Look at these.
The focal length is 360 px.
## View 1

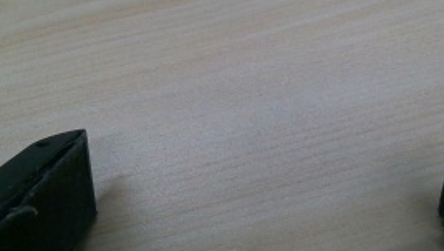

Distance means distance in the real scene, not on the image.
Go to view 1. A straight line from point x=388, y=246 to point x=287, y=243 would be 2.6 cm long.
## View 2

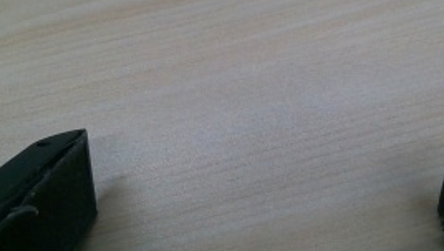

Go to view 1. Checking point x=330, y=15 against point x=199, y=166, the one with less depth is point x=199, y=166.
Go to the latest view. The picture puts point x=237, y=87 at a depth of 11.4 cm.
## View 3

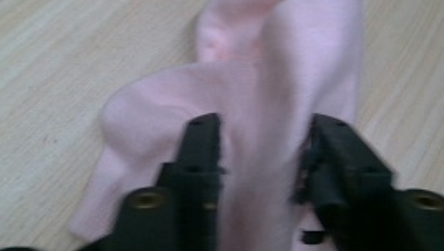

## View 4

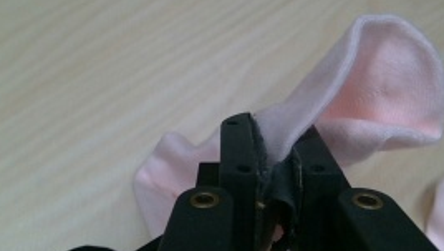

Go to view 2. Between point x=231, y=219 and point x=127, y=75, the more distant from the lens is point x=127, y=75.
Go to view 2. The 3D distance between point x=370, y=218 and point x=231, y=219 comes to 3.7 cm.
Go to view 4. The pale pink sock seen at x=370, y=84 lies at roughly 11.8 cm from the camera.
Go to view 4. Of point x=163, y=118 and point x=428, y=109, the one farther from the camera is point x=163, y=118.
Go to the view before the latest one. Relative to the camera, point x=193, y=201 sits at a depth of 7.4 cm.
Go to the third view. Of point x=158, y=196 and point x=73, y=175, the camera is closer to point x=158, y=196.
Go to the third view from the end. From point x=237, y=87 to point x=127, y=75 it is 3.6 cm.
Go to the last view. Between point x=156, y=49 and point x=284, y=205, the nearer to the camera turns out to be point x=284, y=205.
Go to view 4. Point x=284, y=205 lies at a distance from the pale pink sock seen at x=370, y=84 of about 5.8 cm.
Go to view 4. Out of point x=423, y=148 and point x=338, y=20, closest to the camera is point x=423, y=148.
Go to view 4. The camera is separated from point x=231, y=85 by 19.4 cm.
